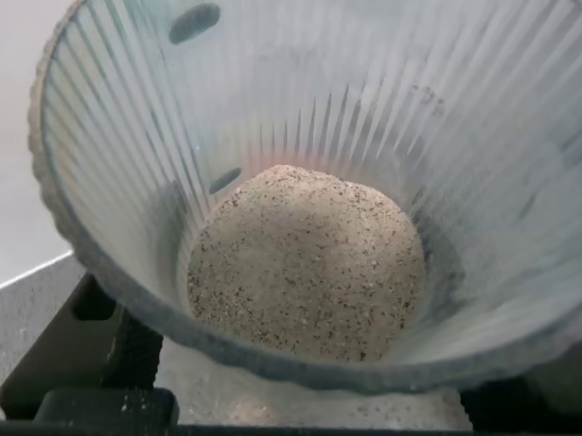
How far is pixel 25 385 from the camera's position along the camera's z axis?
0.213 feet

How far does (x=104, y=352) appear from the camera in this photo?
0.073 m

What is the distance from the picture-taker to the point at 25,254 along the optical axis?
37.1cm

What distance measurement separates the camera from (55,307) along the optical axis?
0.365 meters

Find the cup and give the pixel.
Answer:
(369, 158)

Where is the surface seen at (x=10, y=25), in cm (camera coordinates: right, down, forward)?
(-17.2, -11.9, 22.8)

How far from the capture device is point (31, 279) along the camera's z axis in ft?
1.279

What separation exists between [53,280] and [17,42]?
0.238 meters

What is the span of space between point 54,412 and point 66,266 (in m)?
0.382

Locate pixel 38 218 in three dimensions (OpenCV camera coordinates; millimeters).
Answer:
(-230, 0, 343)

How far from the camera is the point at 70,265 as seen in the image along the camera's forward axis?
387mm

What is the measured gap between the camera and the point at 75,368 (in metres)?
0.069

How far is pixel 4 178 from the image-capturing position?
302 millimetres
